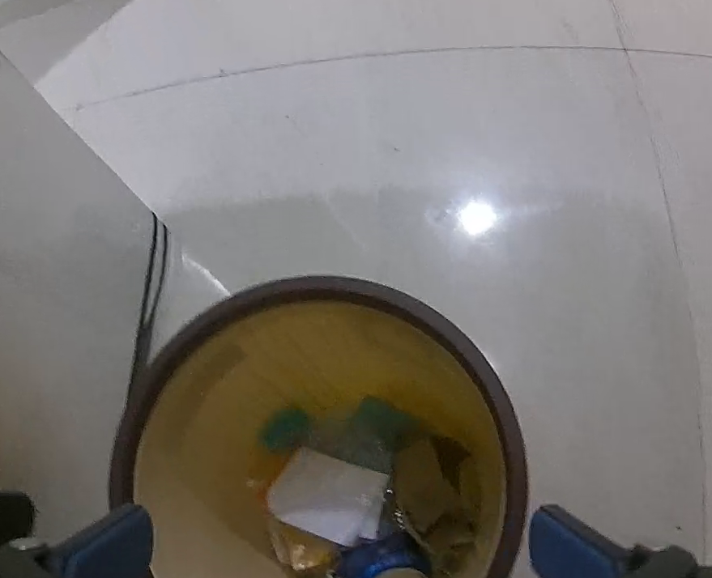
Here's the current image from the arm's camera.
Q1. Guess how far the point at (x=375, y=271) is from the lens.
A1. 0.642 meters.

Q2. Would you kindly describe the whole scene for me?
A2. A round bin with a dark rim and a yellowish interior stands on a glossy, pale tiled floor, with some mixed rubbish at the bottom. A pale flat surface and dark cables are on the left, and a bright light reflects off the floor. Parts of a gripper show at the lower corners.

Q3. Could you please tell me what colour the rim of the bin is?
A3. The rim of the bin is dark brown.

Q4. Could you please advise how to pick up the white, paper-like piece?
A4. Pinch an edge gently from above.

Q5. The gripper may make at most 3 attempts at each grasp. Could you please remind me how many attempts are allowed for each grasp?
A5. At most 3 attempts.

